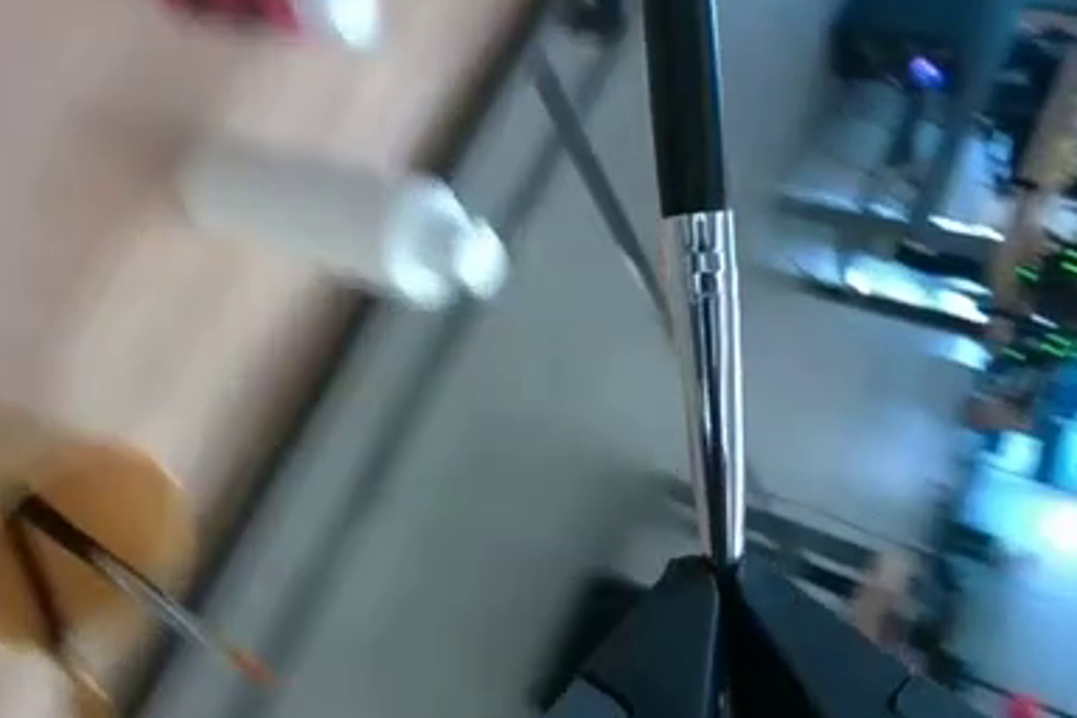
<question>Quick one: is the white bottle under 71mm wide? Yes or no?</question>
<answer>yes</answer>
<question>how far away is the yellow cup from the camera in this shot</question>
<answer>roughly 336mm</answer>
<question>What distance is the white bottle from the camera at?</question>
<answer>roughly 384mm</answer>
